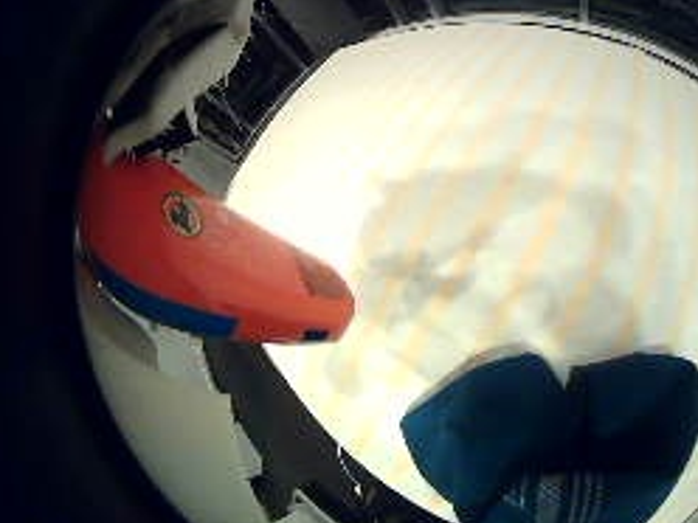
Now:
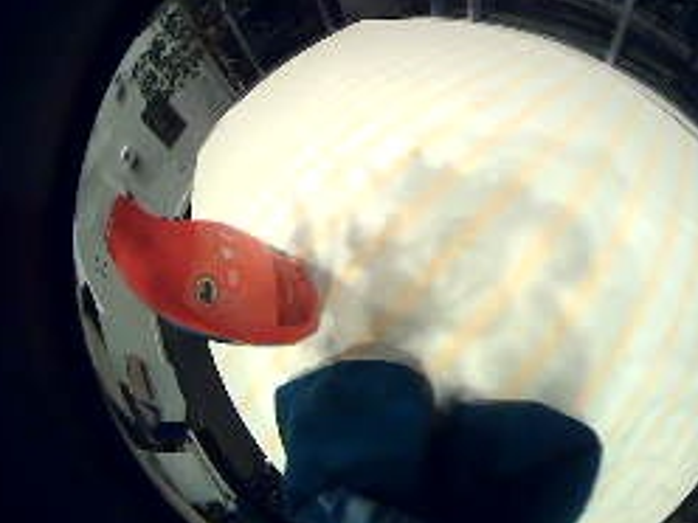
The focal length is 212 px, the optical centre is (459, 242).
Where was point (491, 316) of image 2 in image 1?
[585, 291]
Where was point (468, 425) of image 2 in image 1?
[598, 386]
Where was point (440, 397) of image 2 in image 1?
[561, 374]
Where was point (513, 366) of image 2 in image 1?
[614, 328]
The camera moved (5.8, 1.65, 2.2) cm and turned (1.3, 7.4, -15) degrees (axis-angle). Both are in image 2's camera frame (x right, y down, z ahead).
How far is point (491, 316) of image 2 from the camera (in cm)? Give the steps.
In image 1: (585, 291)
Lens distortion: too large to triangulate
Depth: about 19.0 cm
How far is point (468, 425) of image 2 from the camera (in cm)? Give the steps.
In image 1: (598, 386)
Lens distortion: too large to triangulate
Depth: about 12.6 cm
